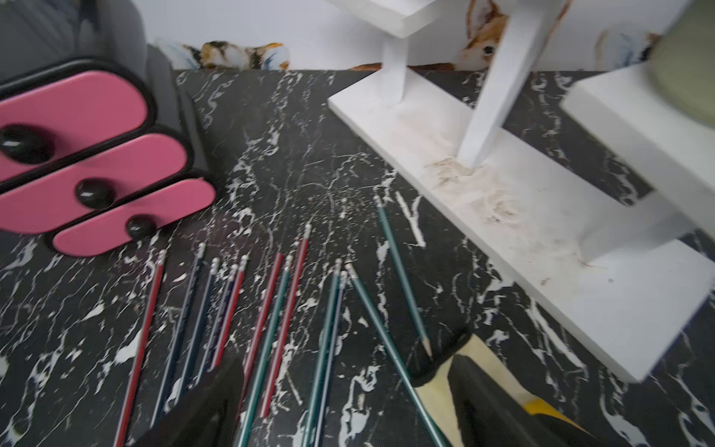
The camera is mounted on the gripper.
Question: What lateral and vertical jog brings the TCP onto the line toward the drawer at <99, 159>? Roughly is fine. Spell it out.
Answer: Left twenty-four centimetres, up three centimetres.

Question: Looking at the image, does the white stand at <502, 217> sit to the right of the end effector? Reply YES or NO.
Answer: YES.

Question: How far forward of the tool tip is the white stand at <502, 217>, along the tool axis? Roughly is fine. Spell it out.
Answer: Twenty centimetres.

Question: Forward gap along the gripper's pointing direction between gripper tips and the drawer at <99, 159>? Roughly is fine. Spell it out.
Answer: Eighteen centimetres.

